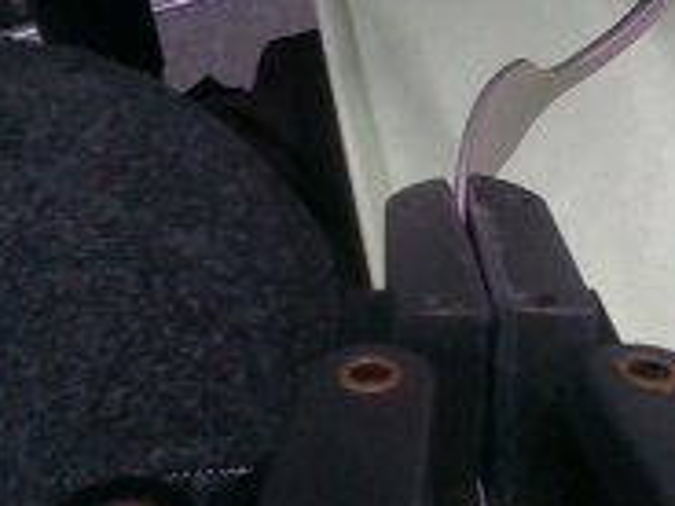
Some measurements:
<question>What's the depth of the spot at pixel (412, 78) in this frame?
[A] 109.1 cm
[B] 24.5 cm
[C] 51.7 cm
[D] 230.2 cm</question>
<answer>[B] 24.5 cm</answer>
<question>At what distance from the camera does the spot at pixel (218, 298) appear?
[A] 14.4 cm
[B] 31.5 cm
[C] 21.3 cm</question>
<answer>[C] 21.3 cm</answer>
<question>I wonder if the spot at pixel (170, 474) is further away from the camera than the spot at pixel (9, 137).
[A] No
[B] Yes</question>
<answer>[A] No</answer>
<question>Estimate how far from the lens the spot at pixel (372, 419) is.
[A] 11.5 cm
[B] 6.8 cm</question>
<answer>[B] 6.8 cm</answer>
